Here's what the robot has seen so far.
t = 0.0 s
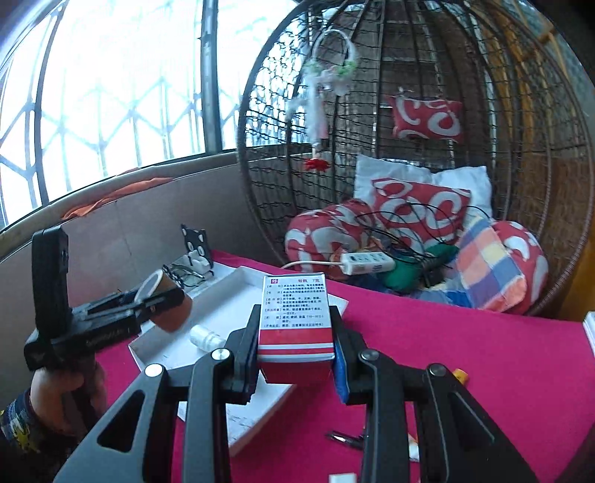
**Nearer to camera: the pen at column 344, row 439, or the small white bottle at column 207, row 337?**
The pen is in front.

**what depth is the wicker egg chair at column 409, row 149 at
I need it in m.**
Roughly 0.844 metres.

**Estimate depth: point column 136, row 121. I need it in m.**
Looks like 0.575 metres.

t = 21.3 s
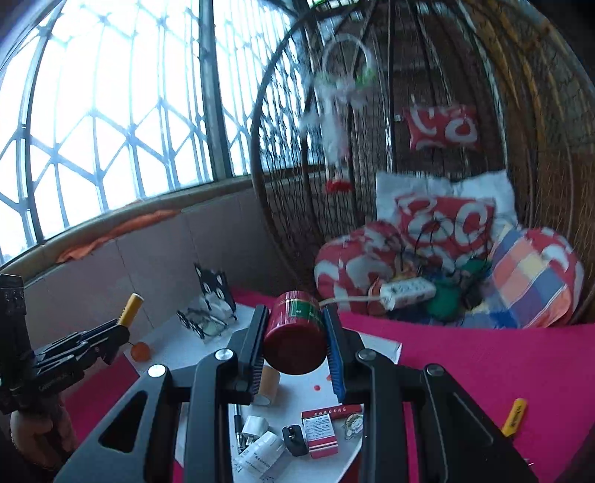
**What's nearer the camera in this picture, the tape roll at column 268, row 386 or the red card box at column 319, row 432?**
The red card box.

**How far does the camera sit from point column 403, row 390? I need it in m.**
Its depth is about 0.060 metres.

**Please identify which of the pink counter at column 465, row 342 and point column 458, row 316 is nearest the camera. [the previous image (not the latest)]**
The pink counter at column 465, row 342 is closer to the camera.

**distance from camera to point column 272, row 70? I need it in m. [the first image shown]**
Somewhere near 0.535 metres.

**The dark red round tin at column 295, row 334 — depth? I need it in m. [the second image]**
The camera is 0.090 metres from the dark red round tin at column 295, row 334.

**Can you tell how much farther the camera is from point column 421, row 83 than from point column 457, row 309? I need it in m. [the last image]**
It's 0.221 metres deeper.

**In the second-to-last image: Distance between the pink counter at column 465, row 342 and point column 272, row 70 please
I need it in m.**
It comes to 0.820 metres.

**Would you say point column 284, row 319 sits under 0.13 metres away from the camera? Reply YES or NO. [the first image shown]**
YES.

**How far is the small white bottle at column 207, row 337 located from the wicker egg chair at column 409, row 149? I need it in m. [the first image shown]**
That's roughly 1.007 metres.

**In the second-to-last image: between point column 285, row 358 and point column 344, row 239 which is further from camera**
I think point column 344, row 239.

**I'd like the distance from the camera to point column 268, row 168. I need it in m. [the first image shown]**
0.662 metres from the camera.

